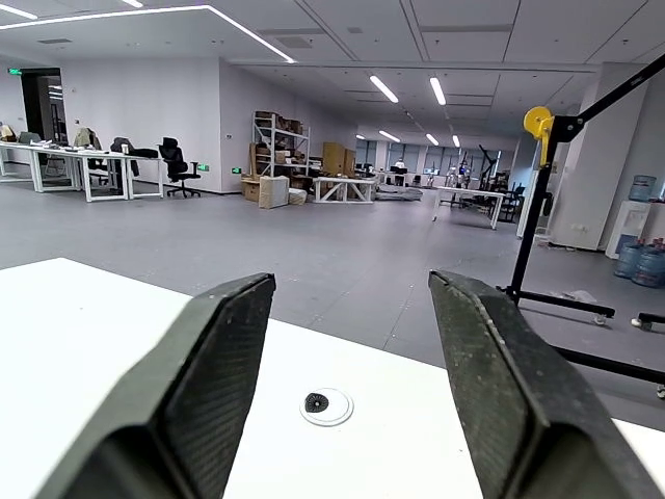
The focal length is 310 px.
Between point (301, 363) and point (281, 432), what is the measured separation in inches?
4.46

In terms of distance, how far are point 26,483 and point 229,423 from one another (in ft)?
1.02

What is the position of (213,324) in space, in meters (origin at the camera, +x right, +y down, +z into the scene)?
(-0.028, 0.013, 0.066)

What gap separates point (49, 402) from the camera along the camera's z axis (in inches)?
12.54

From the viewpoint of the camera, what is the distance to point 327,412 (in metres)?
0.34

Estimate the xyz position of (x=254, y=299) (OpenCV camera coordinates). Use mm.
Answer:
(-25, 10, 86)

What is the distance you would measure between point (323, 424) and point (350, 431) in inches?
1.13

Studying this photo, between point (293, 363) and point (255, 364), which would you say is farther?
point (293, 363)

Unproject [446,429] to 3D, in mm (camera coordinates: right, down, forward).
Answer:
(107, 174, 334)

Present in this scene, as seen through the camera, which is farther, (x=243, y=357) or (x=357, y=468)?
(x=357, y=468)

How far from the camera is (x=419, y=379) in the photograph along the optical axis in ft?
1.33

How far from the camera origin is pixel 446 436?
0.33 metres

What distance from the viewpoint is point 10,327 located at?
0.43 m

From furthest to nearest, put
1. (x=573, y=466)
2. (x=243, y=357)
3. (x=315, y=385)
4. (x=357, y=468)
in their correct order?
1. (x=315, y=385)
2. (x=357, y=468)
3. (x=243, y=357)
4. (x=573, y=466)

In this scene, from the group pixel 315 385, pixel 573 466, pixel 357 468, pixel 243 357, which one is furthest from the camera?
pixel 315 385

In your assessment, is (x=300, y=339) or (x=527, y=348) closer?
(x=527, y=348)

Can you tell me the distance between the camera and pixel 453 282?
8.5 cm

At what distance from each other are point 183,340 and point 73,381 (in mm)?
413

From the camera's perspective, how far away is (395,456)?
0.30 meters

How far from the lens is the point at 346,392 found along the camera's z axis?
1.229 ft

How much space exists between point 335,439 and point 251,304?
0.28 meters

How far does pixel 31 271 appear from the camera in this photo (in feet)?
2.02

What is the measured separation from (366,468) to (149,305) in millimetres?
443
